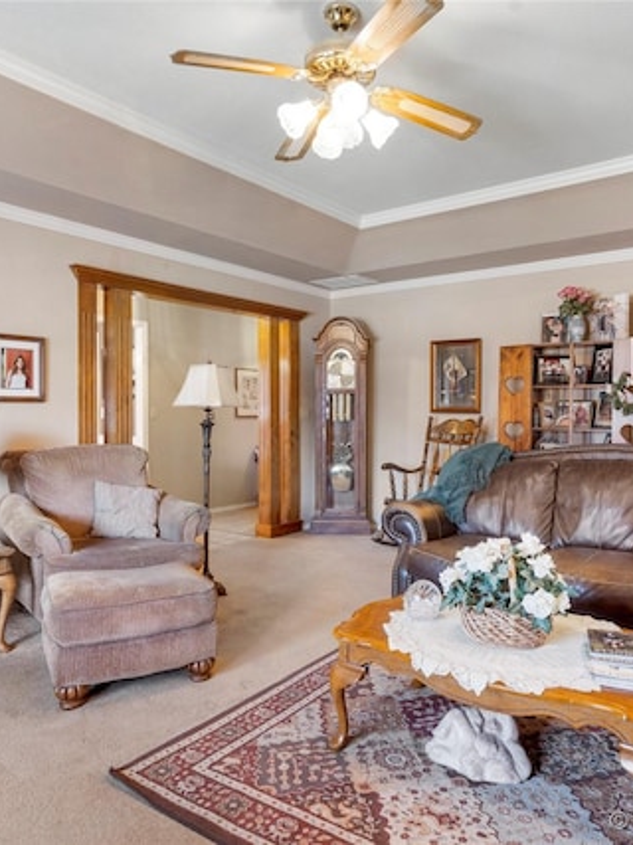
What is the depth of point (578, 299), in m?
5.023
